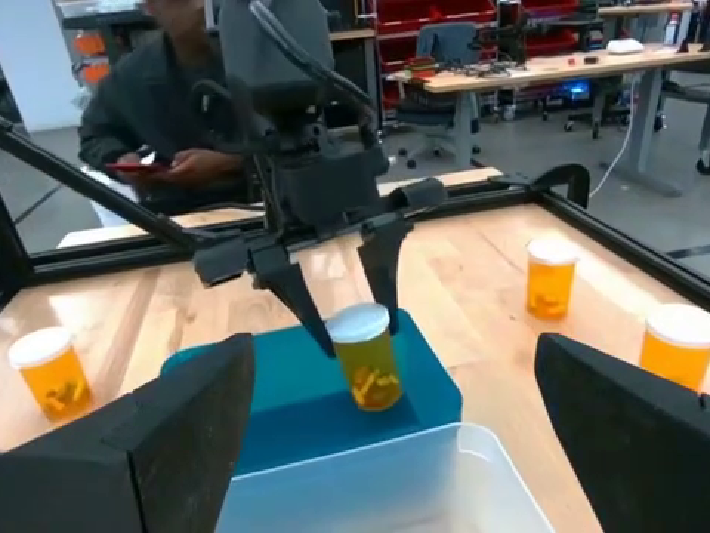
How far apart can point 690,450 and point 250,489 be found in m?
0.230

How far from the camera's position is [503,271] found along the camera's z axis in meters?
0.541

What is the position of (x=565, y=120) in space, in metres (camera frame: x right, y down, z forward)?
(1.875, -1.297, 4.273)

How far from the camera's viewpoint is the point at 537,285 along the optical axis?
1.467ft

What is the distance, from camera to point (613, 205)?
2.754m

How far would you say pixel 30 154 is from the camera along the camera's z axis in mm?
543

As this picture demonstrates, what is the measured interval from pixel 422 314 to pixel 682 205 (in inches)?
110.95

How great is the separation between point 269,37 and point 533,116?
478.3cm

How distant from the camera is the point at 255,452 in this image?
0.344 metres

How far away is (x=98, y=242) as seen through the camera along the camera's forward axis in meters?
0.670

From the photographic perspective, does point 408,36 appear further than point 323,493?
Yes

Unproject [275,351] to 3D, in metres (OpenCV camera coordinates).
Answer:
(-0.060, 0.065, 0.363)

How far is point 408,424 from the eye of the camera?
0.355 meters

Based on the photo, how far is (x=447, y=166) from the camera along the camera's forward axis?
332.0 cm

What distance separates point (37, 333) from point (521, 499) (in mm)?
380

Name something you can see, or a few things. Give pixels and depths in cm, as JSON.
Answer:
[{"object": "teal bin", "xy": [315, 403], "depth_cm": 38.2}, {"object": "amber bottle", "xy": [369, 356], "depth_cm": 32.5}]

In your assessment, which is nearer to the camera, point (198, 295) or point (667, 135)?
point (198, 295)

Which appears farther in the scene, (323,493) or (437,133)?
(437,133)
